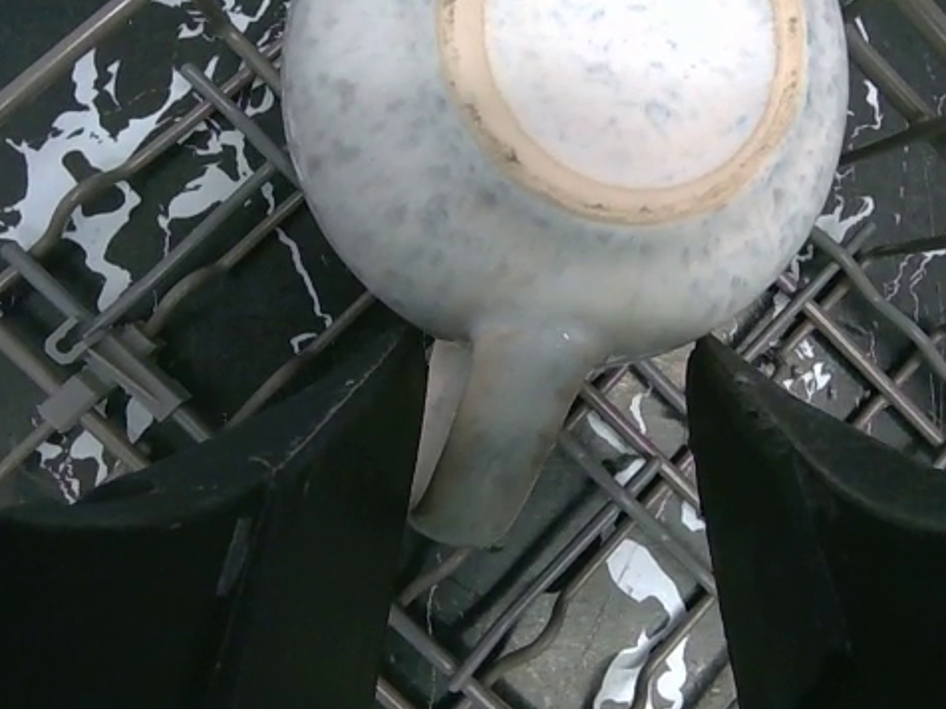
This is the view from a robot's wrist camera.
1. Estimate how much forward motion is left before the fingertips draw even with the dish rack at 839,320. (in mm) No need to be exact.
About 40 mm, forward only.
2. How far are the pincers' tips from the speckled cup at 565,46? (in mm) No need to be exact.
68 mm away.
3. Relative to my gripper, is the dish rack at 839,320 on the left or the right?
Right, I think.
